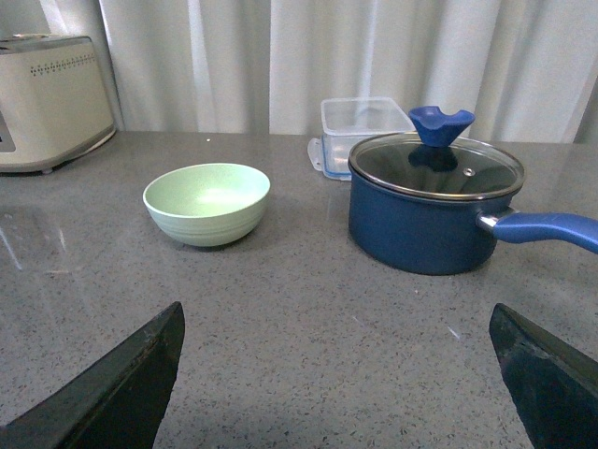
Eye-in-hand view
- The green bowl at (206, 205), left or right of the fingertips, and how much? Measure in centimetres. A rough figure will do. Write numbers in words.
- twelve centimetres to the left
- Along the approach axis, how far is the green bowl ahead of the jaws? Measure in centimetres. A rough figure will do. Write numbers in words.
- thirty-three centimetres
